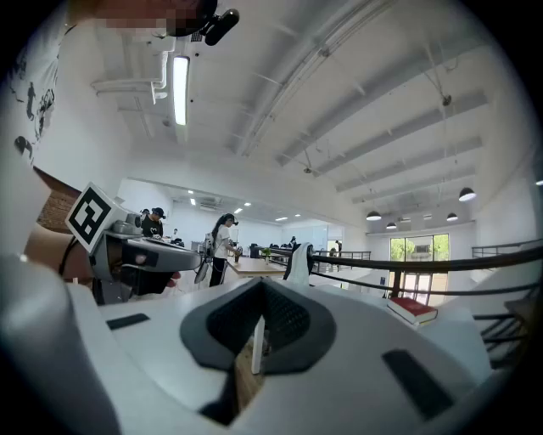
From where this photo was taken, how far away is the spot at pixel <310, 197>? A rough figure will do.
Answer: 14 feet.
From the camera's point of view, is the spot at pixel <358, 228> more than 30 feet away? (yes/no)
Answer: No.
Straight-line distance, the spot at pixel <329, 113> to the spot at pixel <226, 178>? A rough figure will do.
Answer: 10 feet.
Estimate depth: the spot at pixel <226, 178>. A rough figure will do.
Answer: 11 feet.
